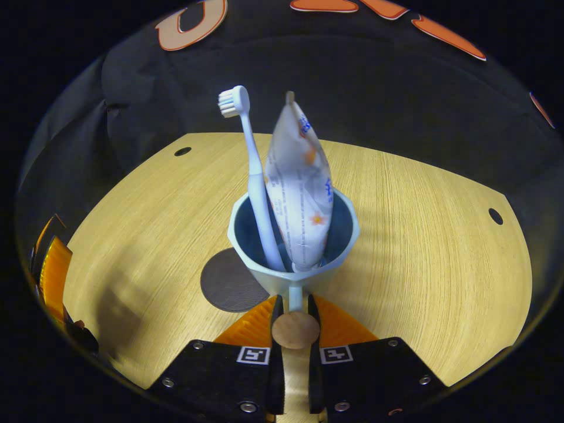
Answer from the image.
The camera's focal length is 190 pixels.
The distance from the camera to the spot at pixel (435, 144) is 335 millimeters.
From where the picture was taken, the spot at pixel (239, 134) is about 516 millimeters away.
Along the camera's viewing axis, the spot at pixel (423, 188) is 287 millimeters out.
